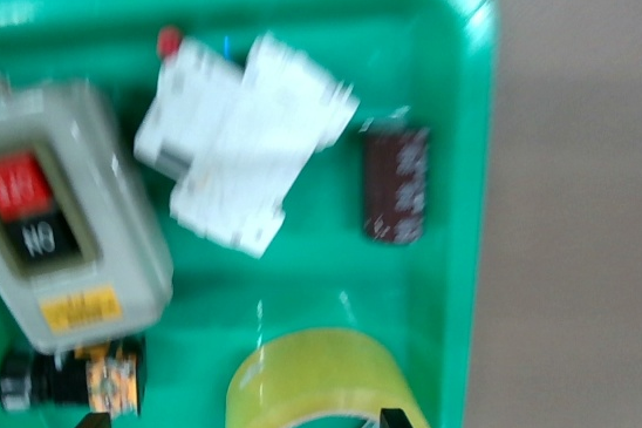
the dark cylinder located at 395,185 longest visible dimension - 2.0 in
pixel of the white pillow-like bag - not in this picture
grey switch box pixel - 45,214
green tray position in the image - 367,301
